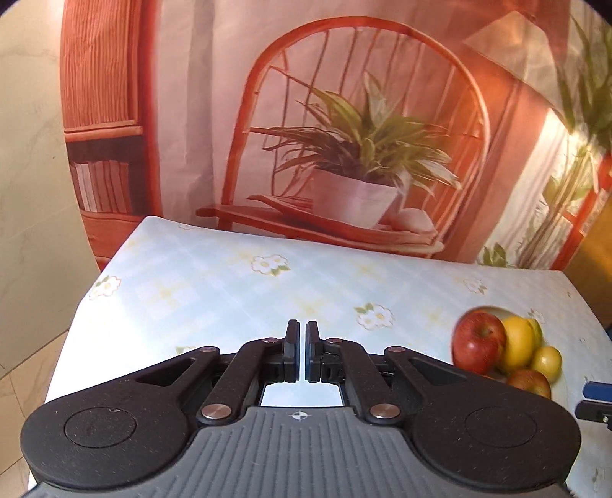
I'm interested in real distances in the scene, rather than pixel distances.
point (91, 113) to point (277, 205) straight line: 36.1 cm
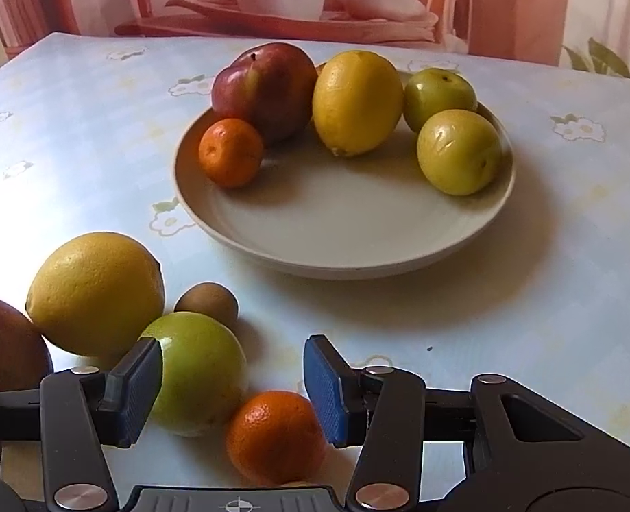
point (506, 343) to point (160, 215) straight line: 20.4 cm
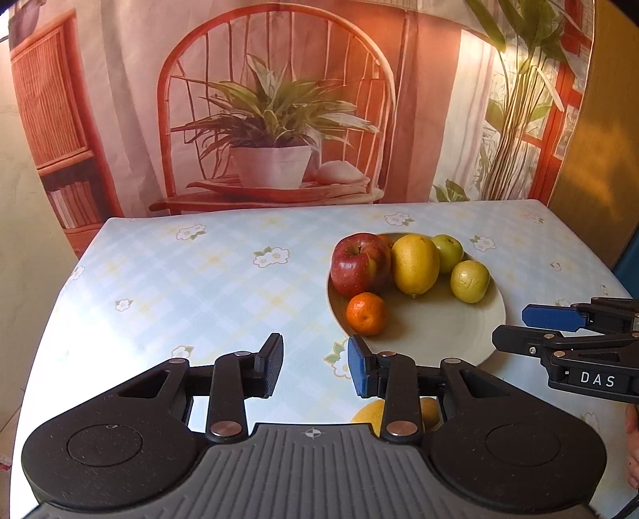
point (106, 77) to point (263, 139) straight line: 31.4 cm
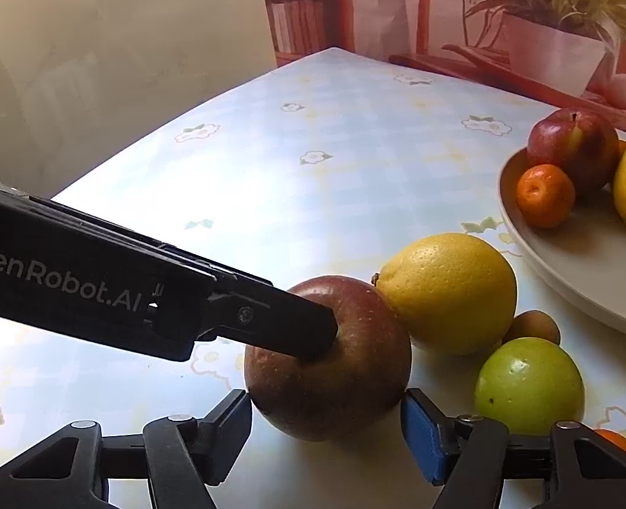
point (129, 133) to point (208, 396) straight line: 98.8 cm
